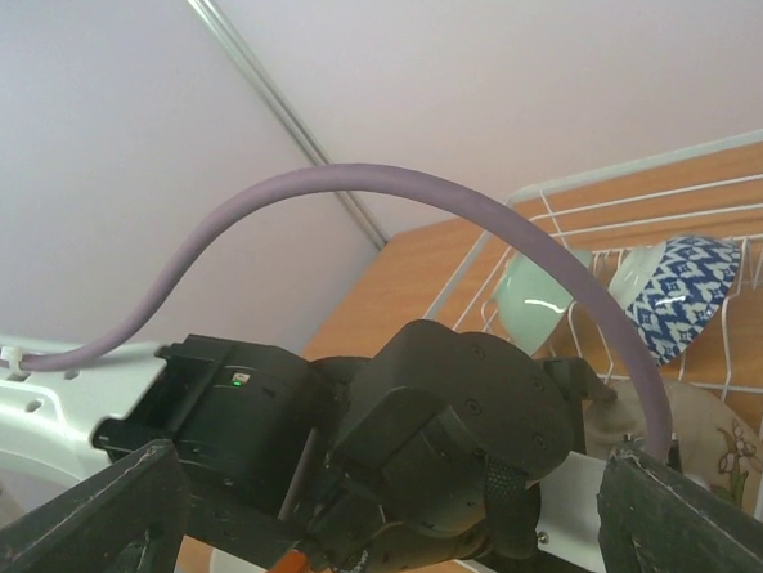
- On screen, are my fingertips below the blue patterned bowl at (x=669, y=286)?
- Yes.
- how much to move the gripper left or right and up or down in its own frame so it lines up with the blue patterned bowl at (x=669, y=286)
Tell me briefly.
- You'd move 19.8 centimetres right and 8.3 centimetres down.
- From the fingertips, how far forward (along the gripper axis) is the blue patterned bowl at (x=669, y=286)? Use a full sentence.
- Counting only the direction the gripper points, the blue patterned bowl at (x=669, y=286) is ahead of the jaw tips by 25.6 centimetres.
